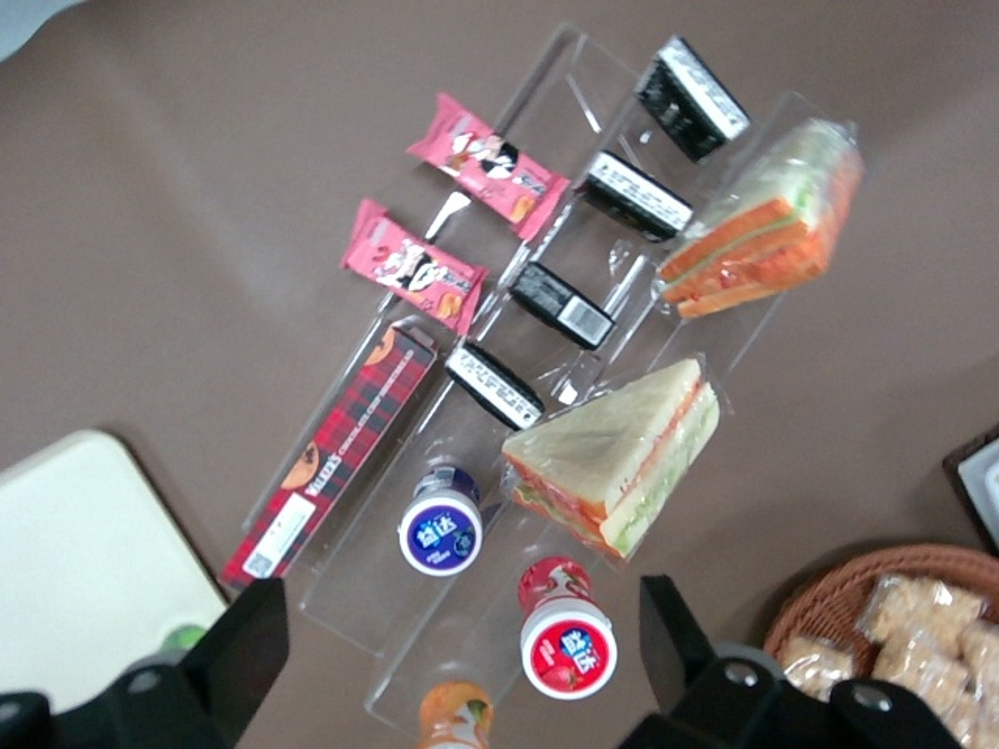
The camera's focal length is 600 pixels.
The red-lidded jar seen at (568,637): which way does the cream-beige tray seen at (71,548) have to move to get there, right or left? Answer: right
With the blue-lidded jar seen at (442,531) as the goal, is the required motion of the cream-beige tray seen at (71,548) to the left or to the right in the image? Answer: right
Measured from the camera, is the cream-beige tray seen at (71,548) farther or closer than the red-lidded jar seen at (568,637)? Answer: farther
Robot gripper fingers open to 8 cm: is the blue-lidded jar seen at (442,531) narrow enough to fit between them? Answer: yes
